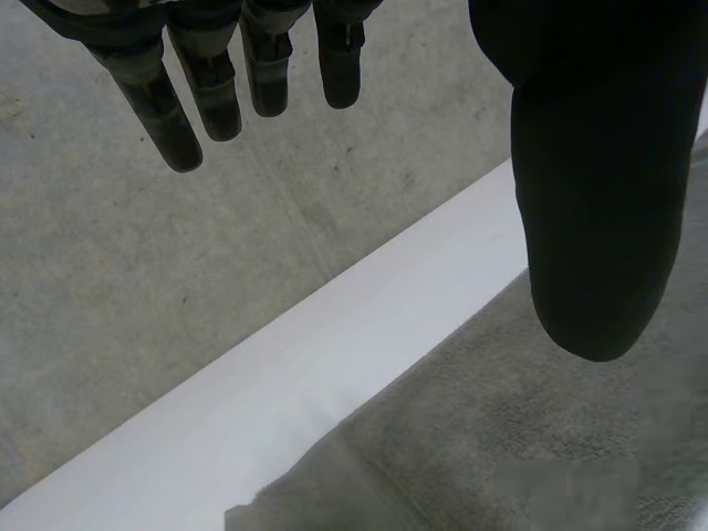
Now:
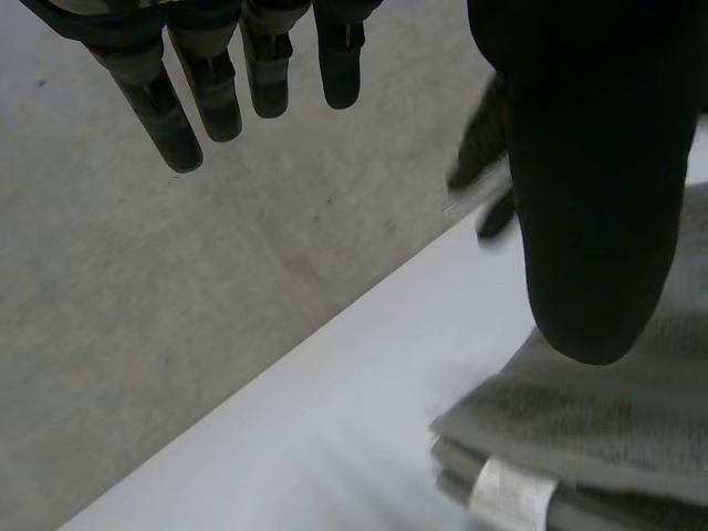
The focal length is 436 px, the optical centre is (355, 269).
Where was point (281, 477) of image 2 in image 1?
[295, 410]
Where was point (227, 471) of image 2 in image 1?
[242, 405]
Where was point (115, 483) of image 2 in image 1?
[134, 415]
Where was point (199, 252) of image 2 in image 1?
[218, 196]
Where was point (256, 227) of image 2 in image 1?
[274, 173]
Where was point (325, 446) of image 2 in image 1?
[339, 383]
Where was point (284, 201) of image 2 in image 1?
[304, 149]
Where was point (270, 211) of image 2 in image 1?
[289, 158]
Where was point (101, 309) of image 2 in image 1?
[121, 246]
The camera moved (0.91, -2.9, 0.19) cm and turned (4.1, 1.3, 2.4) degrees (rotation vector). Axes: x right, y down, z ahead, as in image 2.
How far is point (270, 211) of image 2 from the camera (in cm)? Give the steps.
Match in image 1: (289, 158)
Lens distortion: small
Without the rotation = (289, 158) rotated by (-4.1, -1.3, -2.4) degrees = (276, 193)
Disparity in y = 193 - 211 = -18 px
Pixels from centre = 193 - 269 = -76 px
Depth = (focal length · move down - pixels from centre · move ahead) / disparity = (436 · (-2.9) - (-76) · 0.19) / (-18) = (-1264.4 - (-14.44)) / (-18) = -1249.96 / (-18) = 69.4 cm
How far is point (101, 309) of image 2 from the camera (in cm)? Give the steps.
Match in image 1: (121, 246)
Lens distortion: small
Without the rotation = (121, 246) rotated by (-4.1, -1.3, -2.4) degrees = (108, 287)
Disparity in y = 287 - 309 = -22 px
Pixels from centre = 287 - 269 = 18 px
Depth = (focal length · move down - pixels from centre · move ahead) / disparity = (436 · (-2.9) - 18 · 0.19) / (-22) = (-1264.4 - 3.42) / (-22) = -1267.82 / (-22) = 57.6 cm
